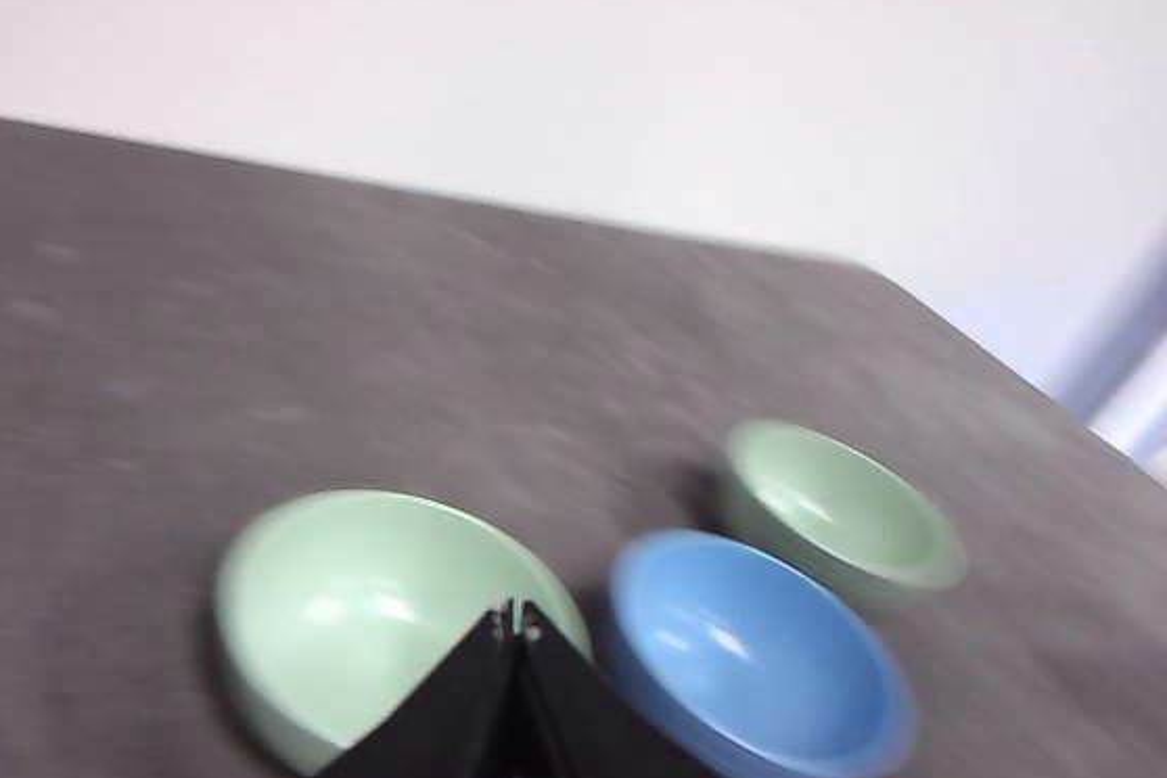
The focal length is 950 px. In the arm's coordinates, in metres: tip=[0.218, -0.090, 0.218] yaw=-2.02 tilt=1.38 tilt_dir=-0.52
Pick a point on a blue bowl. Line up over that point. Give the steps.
Blue bowl: at (764, 664)
Where the gripper would land: below the image
Gap right in the image ~ 0.200 m
Gap up in the image ~ 0.243 m
Image right, in the arm's axes = (cos(yaw), sin(yaw)) = (cos(-2.02), sin(-2.02)) = (-0.434, -0.901)
Image up, in the arm's axes = (-sin(yaw), cos(yaw)) = (0.901, -0.434)
Move = gap right * image right + gap up * image up = 0.200 * (-0.434, -0.901) + 0.243 * (0.901, -0.434) = (0.132, -0.286) m
New position = tip + move = (0.218, -0.090) + (0.132, -0.286) = (0.350, -0.376) m
Distance to move = sqrt(0.132**2 + (-0.286)**2) = 0.315 m
Already lined up (within 0.02 m)? 0.315 >= 0.02, so no
